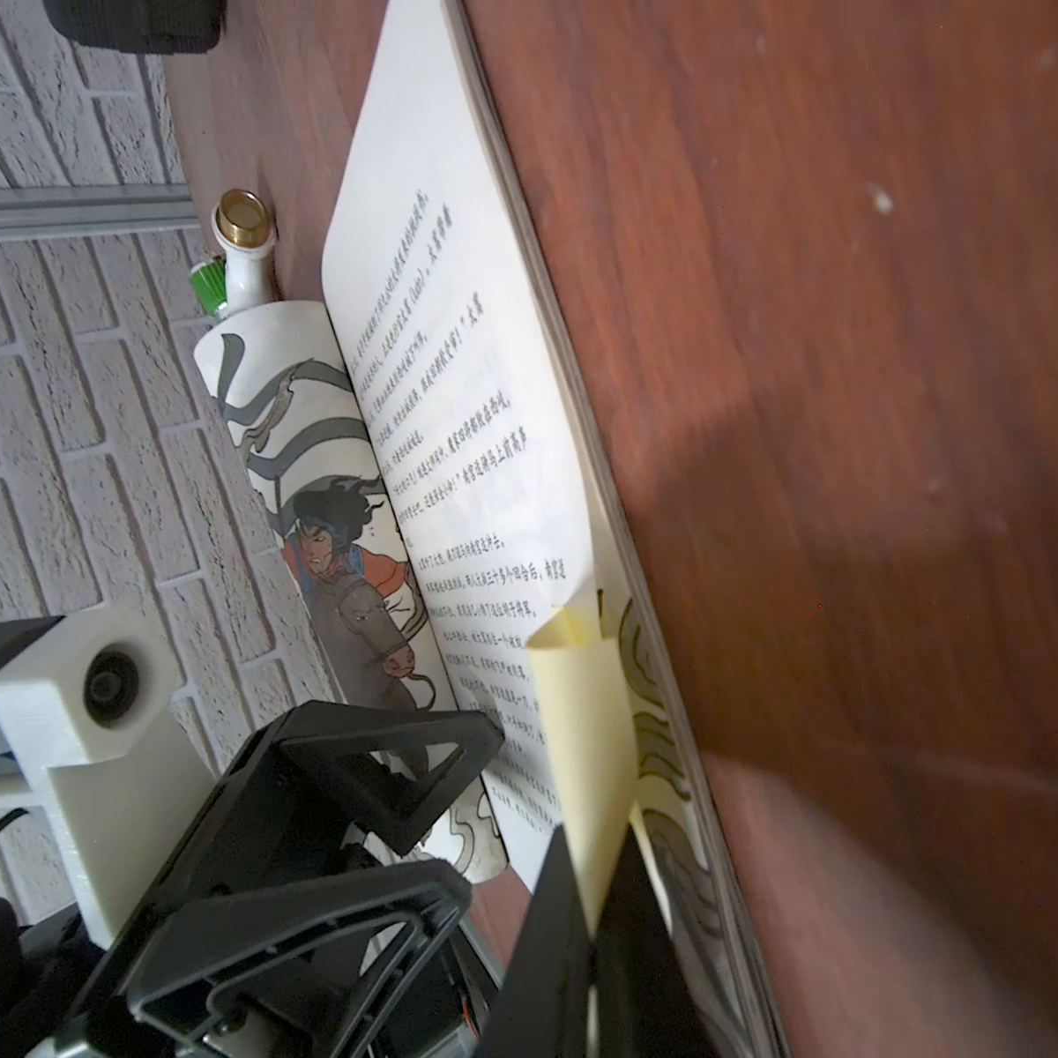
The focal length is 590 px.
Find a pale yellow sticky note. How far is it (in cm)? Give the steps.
Location: (581, 777)
Opposite edges: (554, 775), (637, 758)
Size in the image = √((637 - 554)² + (775 - 758)²) = 85 px
True size ≈ 1.2 cm
Distance from the camera = focal length × true size / size in the image = 590 × 1.2 / 85 = 8.3 cm
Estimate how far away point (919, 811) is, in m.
0.070
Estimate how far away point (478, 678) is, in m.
0.209
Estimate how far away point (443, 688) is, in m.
0.243
